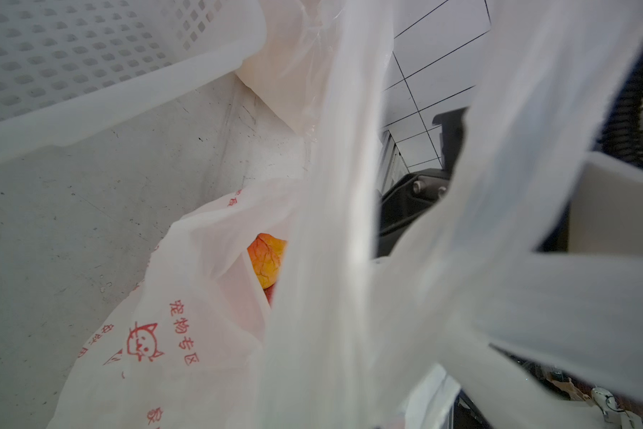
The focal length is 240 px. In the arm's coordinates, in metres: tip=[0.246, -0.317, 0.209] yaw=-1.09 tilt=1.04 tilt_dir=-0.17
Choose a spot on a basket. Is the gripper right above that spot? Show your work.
Basket: pixel (67, 65)
Spot straight below the gripper: (165, 317)
Gap right in the picture ≈ -0.103 m
Gap up in the picture ≈ 0.187 m
Picture right, in the arm's axes = (cos(yaw), sin(yaw)) = (cos(-1.09), sin(-1.09)) = (0.462, -0.887)
Picture up, in the arm's axes = (-sin(yaw), cos(yaw)) = (0.887, 0.462)
Move = gap right × picture right + gap up × picture up = -0.103 × (0.462, -0.887) + 0.187 × (0.887, 0.462) = (0.118, 0.178) m
Goal = tip + move = (0.246, -0.317) + (0.118, 0.178) = (0.364, -0.139) m
Length of the move = √(0.118² + 0.178²) = 0.214 m
Lined up (within 0.02 m)? 0.214 ≥ 0.02, so no
